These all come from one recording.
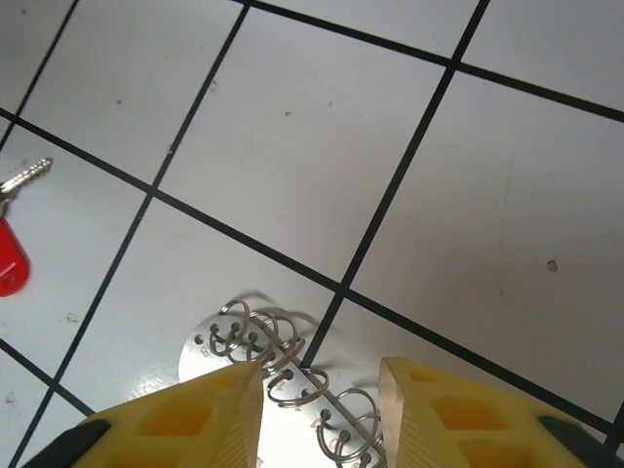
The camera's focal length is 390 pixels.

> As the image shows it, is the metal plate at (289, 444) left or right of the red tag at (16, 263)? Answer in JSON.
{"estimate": "right"}
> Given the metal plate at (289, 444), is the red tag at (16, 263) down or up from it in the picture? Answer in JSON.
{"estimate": "up"}
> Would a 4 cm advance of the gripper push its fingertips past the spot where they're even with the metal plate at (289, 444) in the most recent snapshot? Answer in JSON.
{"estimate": true}
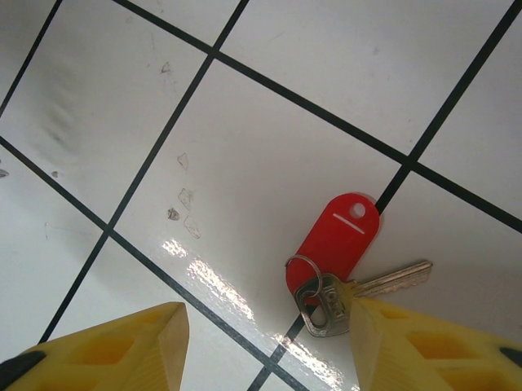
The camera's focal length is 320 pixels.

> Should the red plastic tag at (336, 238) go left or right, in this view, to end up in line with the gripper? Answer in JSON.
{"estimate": "left"}
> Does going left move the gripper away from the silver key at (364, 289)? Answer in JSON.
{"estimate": true}
